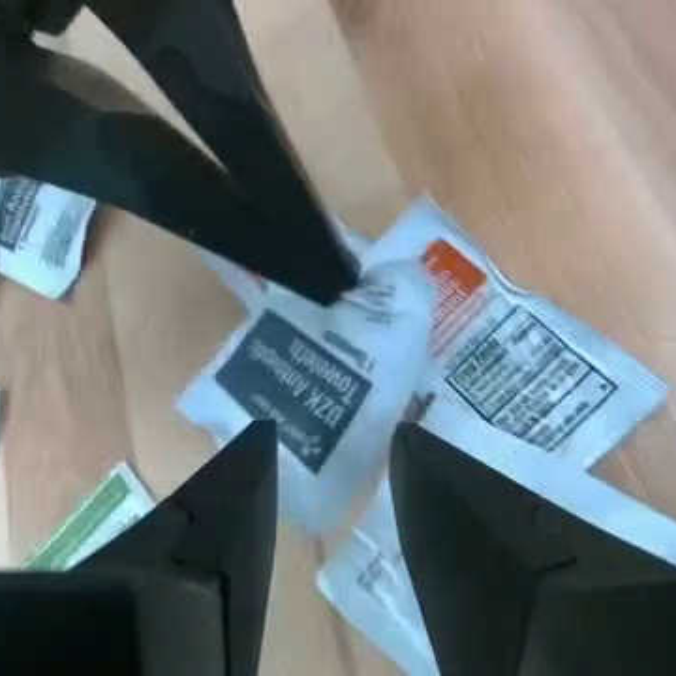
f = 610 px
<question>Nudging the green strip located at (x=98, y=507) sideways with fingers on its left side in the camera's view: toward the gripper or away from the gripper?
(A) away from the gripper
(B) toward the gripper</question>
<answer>B</answer>
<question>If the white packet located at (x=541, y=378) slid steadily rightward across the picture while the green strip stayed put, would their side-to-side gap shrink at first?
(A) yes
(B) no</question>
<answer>B</answer>
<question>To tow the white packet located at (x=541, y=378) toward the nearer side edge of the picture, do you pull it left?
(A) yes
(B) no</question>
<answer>B</answer>
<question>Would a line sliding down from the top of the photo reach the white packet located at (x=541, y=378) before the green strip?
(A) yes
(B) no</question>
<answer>A</answer>
